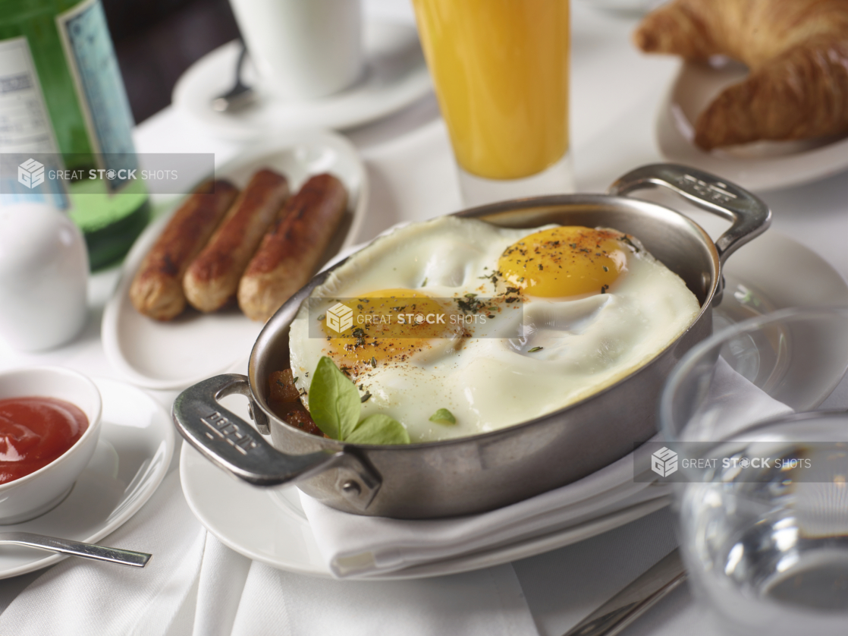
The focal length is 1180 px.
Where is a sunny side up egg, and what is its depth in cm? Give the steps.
Position in the image: (513, 328)
Endpoints: (293, 341), (696, 301)
Span in the image = sqrt((696 - 293)^2 + (341 - 301)^2) = 405 px
True span ≈ 15.0 cm
Depth = focal length * true span / span in the image = 1180 * 15.0 / 405 = 43.7 cm
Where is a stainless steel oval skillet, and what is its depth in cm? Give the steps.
Position in the image: (504, 448)
Endpoints: (249, 482), (767, 223)
Span in the image = sqrt((767 - 249)^2 + (482 - 223)^2) = 579 px
True span ≈ 18.4 cm
Depth = focal length * true span / span in the image = 1180 * 18.4 / 579 = 37.5 cm
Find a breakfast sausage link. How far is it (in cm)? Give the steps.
Position in the image: (293, 247)
Endpoints: (249, 316), (337, 179)
Span in the image = sqrt((337 - 249)^2 + (316 - 179)^2) = 163 px
True span ≈ 7.7 cm
Depth = focal length * true span / span in the image = 1180 * 7.7 / 163 = 55.7 cm
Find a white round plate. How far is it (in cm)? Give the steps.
Position in the image: (295, 539)
Endpoints: (193, 511), (665, 505)
Span in the image = sqrt((665 - 193)^2 + (511 - 505)^2) = 472 px
True span ≈ 16.0 cm
Depth = focal length * true span / span in the image = 1180 * 16.0 / 472 = 40.0 cm
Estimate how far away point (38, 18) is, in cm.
55.5
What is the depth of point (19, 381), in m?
0.475
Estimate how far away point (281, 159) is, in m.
0.680
